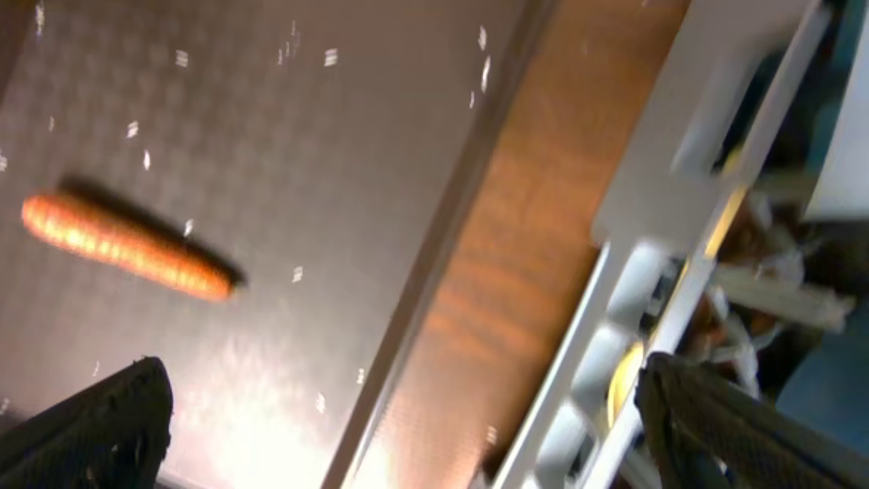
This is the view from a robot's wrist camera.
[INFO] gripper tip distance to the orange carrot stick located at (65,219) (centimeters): 26.2
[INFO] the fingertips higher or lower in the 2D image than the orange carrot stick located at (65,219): lower
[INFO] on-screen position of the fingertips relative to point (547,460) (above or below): above
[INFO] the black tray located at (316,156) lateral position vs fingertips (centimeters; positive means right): -4.7
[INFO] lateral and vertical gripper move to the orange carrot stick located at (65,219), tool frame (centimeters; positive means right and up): (-19.1, -4.0)
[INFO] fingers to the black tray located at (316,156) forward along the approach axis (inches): 7.8
